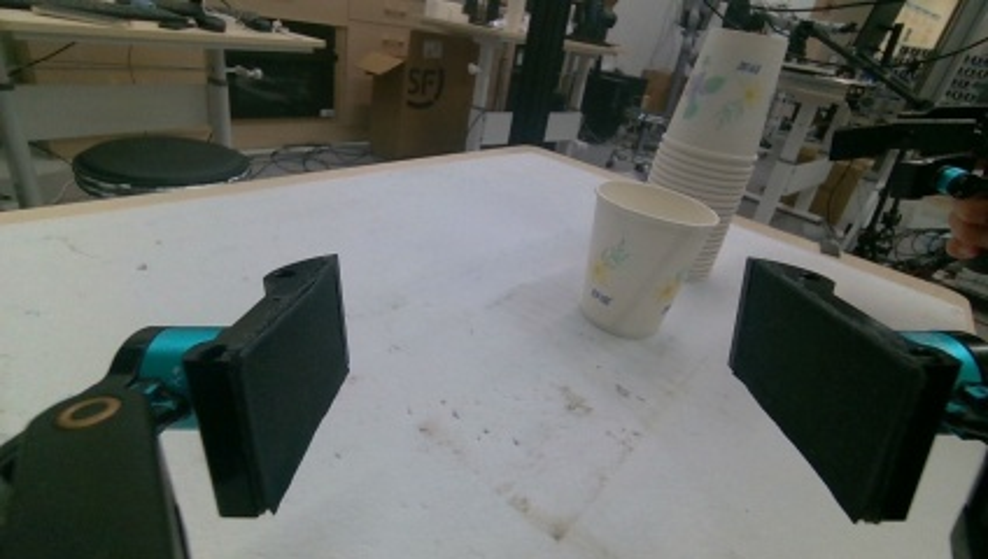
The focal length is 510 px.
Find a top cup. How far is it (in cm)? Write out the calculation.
Position in the image: (721, 110)
Endpoints: (690, 77), (770, 102)
Span in pixels = √((770 − 690)² + (102 − 77)²) = 84 px
Real span ≈ 5.7 cm
Depth = focal length × real span / span in pixels = 510 × 5.7 / 84 = 34.6 cm
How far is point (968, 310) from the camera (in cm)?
46.3
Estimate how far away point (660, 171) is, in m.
0.391
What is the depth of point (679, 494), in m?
0.211
